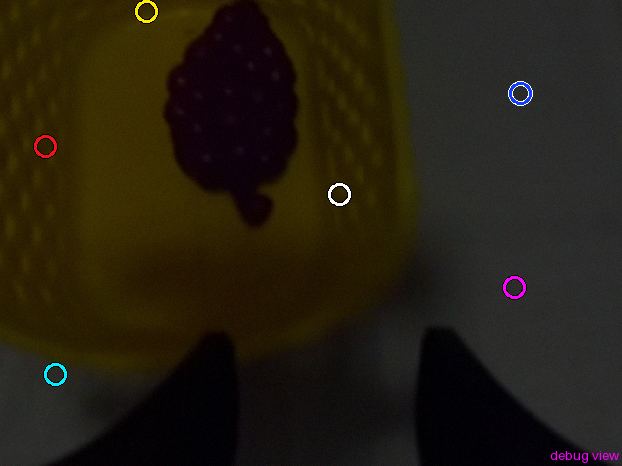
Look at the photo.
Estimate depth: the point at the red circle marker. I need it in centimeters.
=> 31.8 centimetres.
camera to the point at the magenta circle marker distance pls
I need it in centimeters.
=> 35.2 centimetres.
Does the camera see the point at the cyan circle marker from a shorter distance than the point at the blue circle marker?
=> Yes.
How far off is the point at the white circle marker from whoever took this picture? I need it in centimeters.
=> 33.5 centimetres.
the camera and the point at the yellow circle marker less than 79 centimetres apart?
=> Yes.
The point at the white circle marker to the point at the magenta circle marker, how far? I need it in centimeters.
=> 10.6 centimetres.
